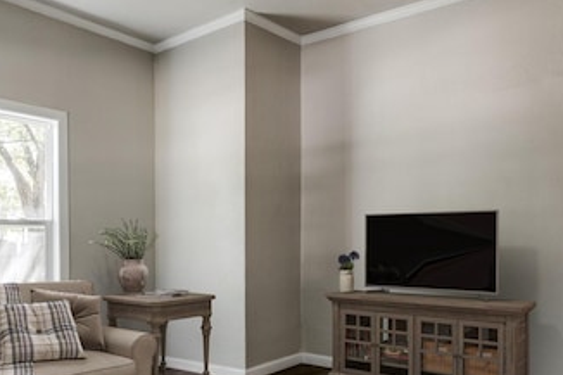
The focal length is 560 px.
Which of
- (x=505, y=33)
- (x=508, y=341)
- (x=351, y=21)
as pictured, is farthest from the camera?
(x=351, y=21)

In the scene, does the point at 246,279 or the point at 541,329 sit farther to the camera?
the point at 246,279

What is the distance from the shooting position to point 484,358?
145 inches

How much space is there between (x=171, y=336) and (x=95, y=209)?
132 centimetres

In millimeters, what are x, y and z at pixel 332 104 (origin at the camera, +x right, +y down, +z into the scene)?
(455, -730, 5173)

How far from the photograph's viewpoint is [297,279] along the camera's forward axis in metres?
5.19

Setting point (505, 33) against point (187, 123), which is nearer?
point (505, 33)

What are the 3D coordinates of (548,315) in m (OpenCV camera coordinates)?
(1.87, 0.90, 3.87)

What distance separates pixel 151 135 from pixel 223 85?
3.17 feet

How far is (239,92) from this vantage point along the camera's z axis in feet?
15.7

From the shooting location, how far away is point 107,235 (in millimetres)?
4854

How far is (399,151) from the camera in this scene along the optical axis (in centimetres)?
472

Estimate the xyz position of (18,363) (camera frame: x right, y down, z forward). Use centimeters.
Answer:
(-156, 104, 317)

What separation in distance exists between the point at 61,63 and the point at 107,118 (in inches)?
23.1

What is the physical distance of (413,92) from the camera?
15.4 ft

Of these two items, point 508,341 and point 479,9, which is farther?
point 479,9

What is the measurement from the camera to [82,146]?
4.77 m

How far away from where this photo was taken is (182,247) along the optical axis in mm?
5093

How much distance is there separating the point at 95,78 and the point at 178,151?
0.93m

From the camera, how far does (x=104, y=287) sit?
15.8 feet

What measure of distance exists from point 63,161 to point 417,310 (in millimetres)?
3044

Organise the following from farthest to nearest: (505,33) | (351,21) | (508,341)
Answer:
(351,21), (505,33), (508,341)

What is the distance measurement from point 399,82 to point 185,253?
2.38 meters
